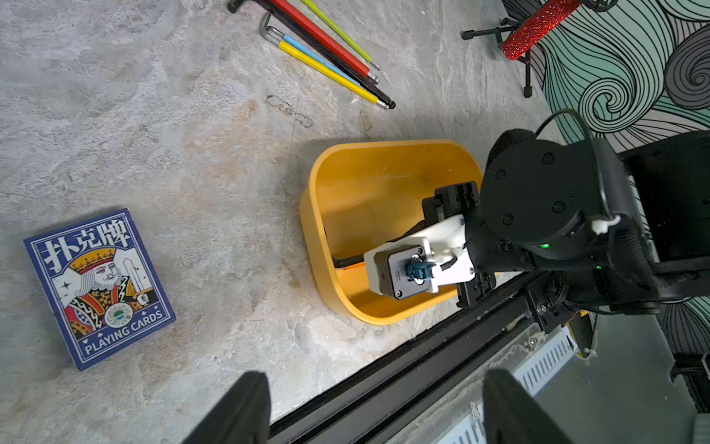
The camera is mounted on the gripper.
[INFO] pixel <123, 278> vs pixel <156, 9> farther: Pixel <156, 9>
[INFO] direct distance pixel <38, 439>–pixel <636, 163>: 17.1 inches
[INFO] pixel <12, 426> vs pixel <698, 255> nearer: Pixel <698, 255>
